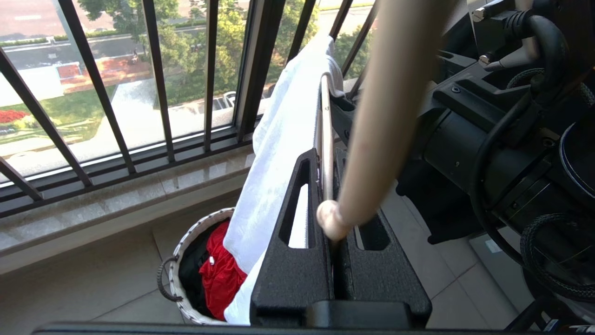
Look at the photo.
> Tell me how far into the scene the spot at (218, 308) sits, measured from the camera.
Close to 77.0 centimeters.
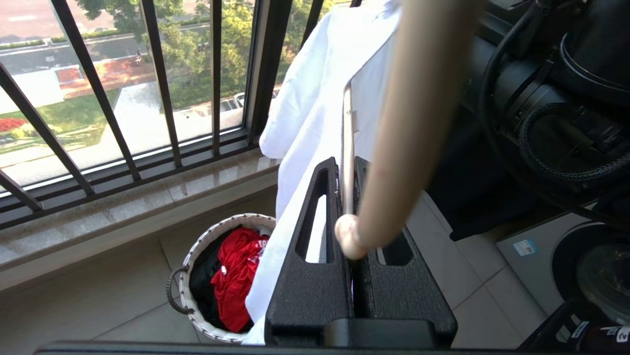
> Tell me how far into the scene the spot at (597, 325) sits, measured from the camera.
Close to 42.4 centimeters.
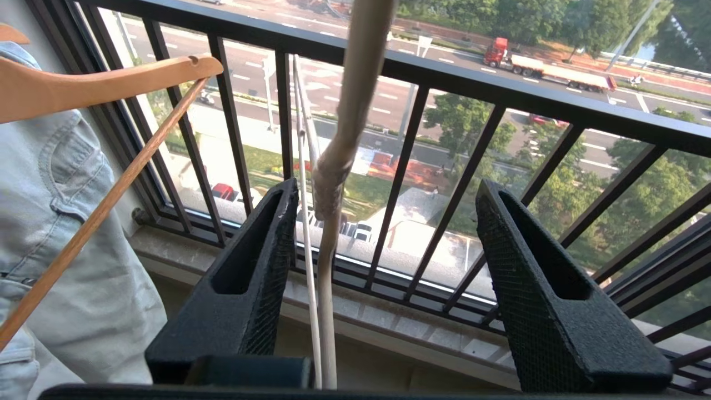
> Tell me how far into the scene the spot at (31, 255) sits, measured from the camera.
Close to 35.6 centimeters.
